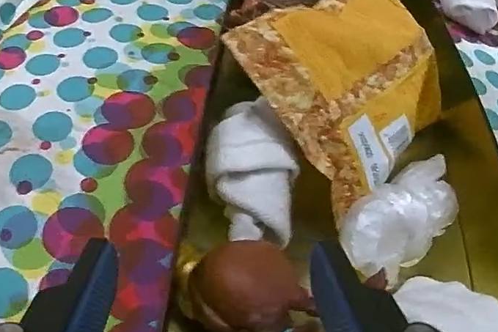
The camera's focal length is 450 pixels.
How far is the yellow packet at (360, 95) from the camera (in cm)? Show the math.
Actual size ≈ 8.9 cm
Opposite edges: (304, 5), (399, 157)
Size in pixels = √((399 − 304)² + (157 − 5)²) = 179 px
Distance = focal length × actual size ÷ size in pixels = 450 × 8.9 ÷ 179 = 22.4 cm
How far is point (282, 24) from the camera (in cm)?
20.2
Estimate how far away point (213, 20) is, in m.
0.35
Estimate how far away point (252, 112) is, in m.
0.20
